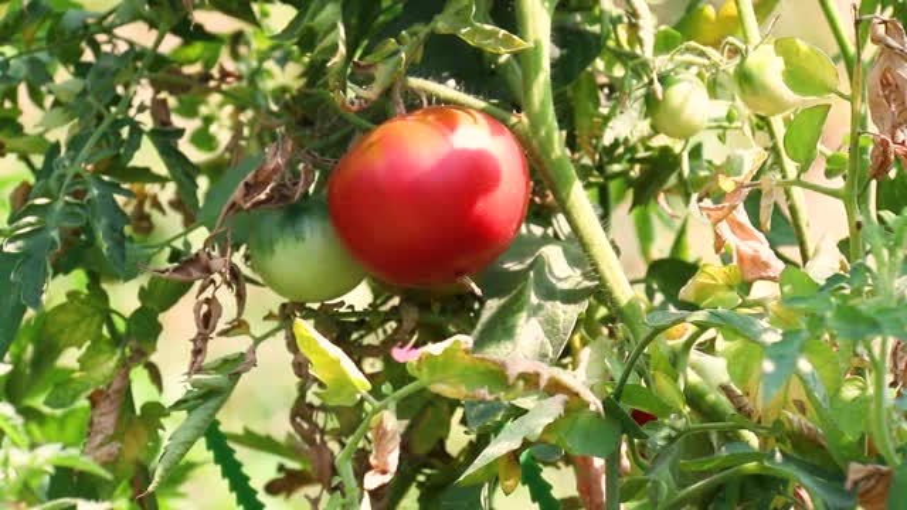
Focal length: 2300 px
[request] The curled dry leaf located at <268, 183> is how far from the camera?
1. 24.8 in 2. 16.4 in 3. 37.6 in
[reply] 3.
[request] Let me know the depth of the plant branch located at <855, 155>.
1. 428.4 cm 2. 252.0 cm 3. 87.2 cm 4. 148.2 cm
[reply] 3.
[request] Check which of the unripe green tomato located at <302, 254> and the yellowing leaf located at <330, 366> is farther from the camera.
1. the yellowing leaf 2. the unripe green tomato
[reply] 2.
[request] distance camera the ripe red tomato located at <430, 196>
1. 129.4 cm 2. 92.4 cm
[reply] 2.
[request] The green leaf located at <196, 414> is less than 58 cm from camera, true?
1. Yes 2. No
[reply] 2.
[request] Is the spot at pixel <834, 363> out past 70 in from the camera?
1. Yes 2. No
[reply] 2.
